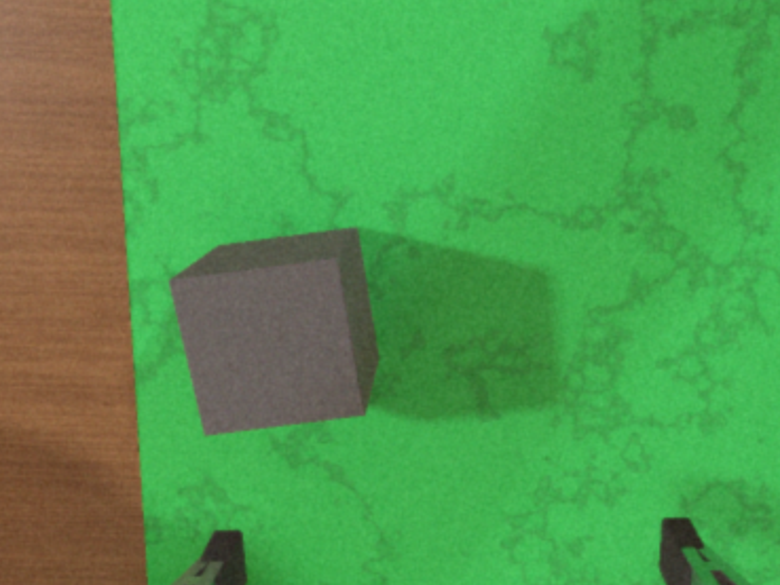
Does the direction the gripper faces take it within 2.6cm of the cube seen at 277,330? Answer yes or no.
no
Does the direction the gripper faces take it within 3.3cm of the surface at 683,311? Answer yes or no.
no
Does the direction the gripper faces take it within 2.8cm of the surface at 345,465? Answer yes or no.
no
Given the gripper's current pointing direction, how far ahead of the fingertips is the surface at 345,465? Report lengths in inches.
About 3.5in.
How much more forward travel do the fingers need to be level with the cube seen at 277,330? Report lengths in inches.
About 1.7in along the axis.
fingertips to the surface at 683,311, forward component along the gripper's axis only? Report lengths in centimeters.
Close to 8.8cm.
